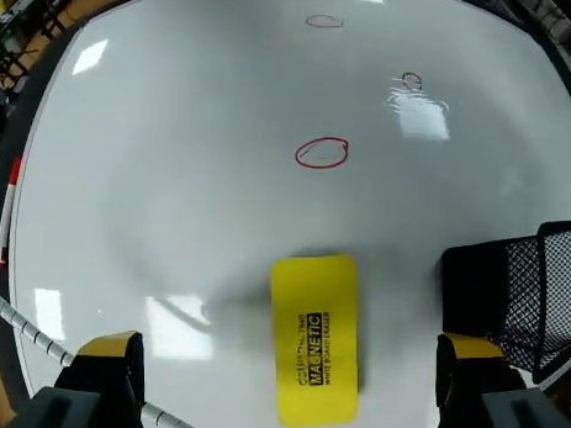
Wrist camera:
In this picture, how far from the camera is the eraser @ (x=316, y=337)? (in centimeters)
Answer: It's about 13.5 cm away.
I'm trying to figure out if the point at (x=353, y=337) or the point at (x=151, y=73) is closer to the camera. Which?
Answer: The point at (x=353, y=337), I think.
Compute the depth of the point at (x=416, y=354) in camera coordinates. (in centimeters)
Answer: 15.3 cm, roughly.
Report the point-to-point distance between the eraser @ (x=316, y=337) and the point at (x=416, y=354). (in centimeters)
Answer: It comes to 8.7 cm.
Estimate the distance between the camera and the point at (x=291, y=263). (in centimeters)
Answer: Close to 14.5 cm.
